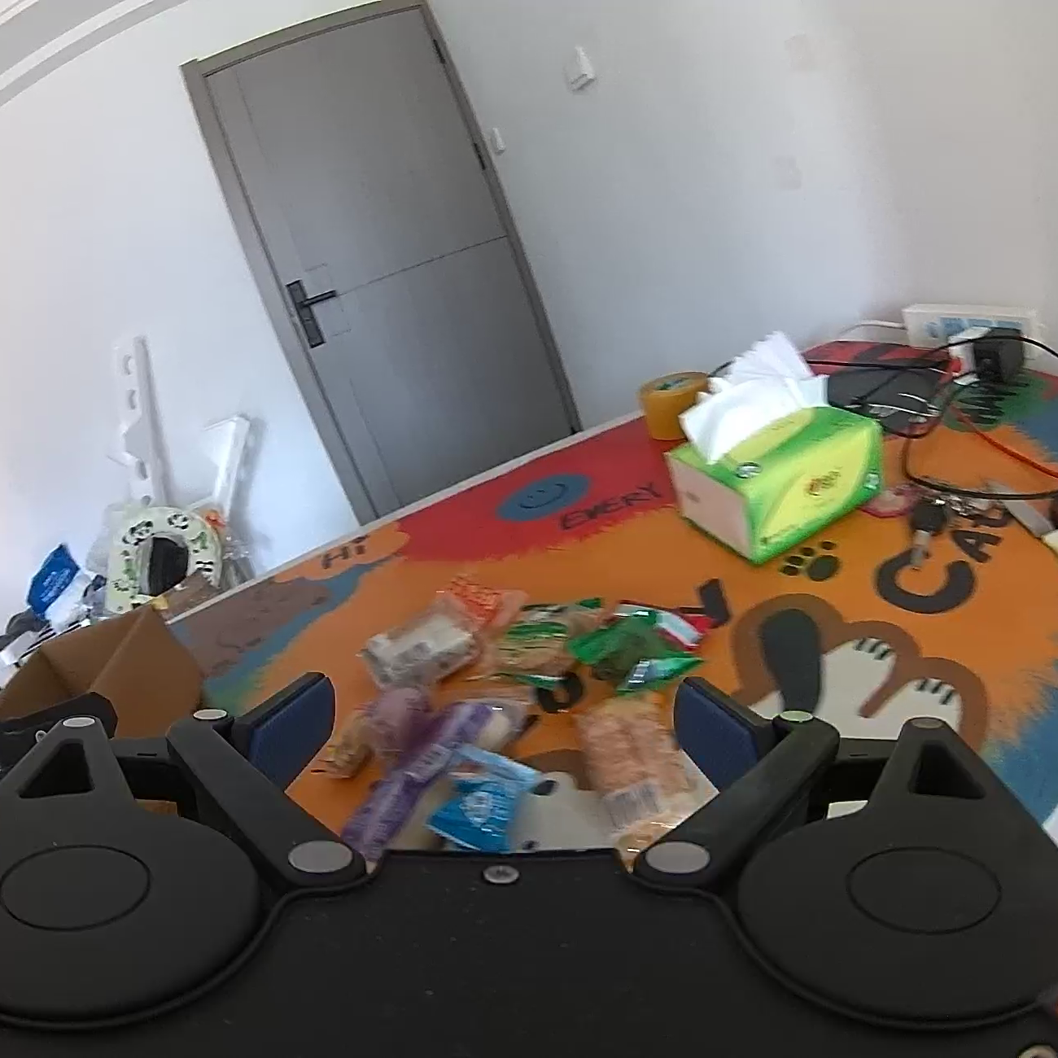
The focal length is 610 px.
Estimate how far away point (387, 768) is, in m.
0.301
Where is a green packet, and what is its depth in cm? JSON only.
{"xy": [630, 655], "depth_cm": 30.5}
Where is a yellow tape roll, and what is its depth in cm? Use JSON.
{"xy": [671, 395], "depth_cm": 59.6}
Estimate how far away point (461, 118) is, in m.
1.729
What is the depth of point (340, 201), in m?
1.732
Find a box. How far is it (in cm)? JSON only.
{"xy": [806, 468], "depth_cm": 35.7}
